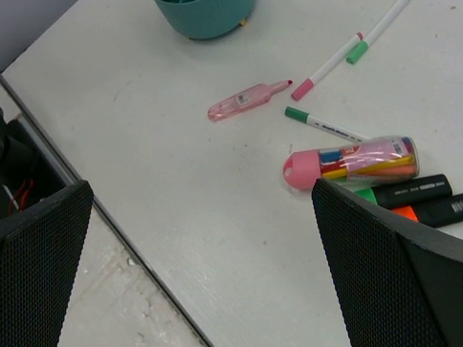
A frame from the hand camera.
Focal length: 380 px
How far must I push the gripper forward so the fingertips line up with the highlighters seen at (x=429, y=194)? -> 111 mm ahead.
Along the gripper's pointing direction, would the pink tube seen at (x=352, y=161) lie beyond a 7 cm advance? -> yes
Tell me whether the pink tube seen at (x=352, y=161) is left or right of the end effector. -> My answer: right.
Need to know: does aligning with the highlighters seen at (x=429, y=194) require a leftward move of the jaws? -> no
